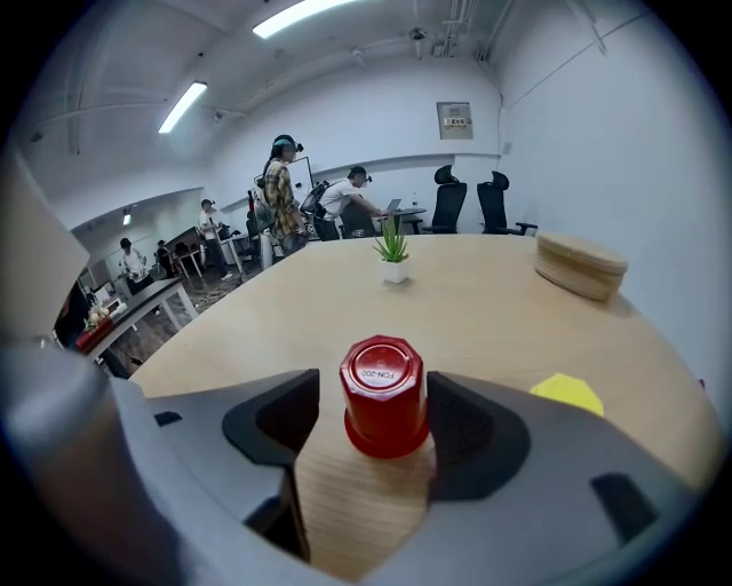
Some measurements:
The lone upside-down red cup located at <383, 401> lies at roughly 8.1 cm from the camera.
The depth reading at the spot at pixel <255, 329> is 25.6 cm.
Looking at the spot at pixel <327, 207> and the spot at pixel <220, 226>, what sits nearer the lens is the spot at pixel <327, 207>.
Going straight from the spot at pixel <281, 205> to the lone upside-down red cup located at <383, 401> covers 155.1 cm.
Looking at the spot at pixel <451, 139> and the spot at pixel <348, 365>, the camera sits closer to the spot at pixel <348, 365>.
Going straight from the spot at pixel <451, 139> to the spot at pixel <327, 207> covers 189.0 cm.
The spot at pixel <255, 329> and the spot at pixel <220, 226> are 462.9 cm apart.
